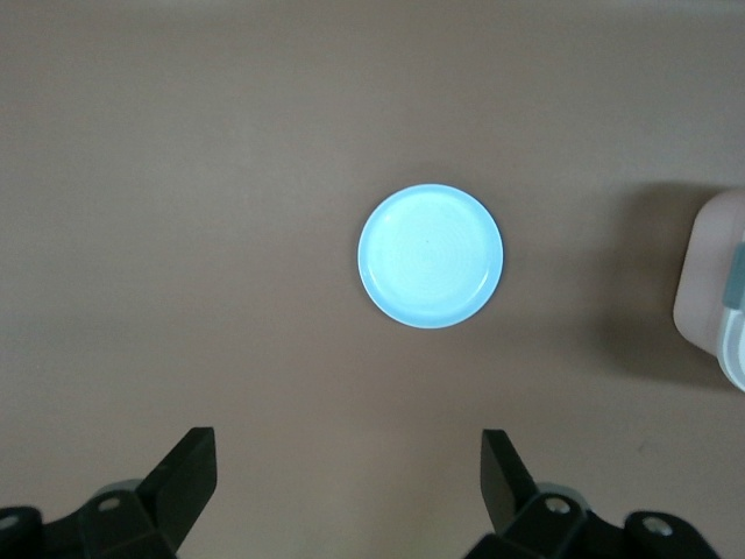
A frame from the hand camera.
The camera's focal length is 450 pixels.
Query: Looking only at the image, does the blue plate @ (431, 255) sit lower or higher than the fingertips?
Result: Higher
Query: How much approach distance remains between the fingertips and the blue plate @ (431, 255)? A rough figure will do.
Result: About 44 cm
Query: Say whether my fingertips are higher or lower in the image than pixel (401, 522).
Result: Higher
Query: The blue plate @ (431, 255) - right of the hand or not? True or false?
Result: True
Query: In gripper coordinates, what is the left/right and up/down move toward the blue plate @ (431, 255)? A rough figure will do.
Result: 8 cm to the right, then 6 cm up
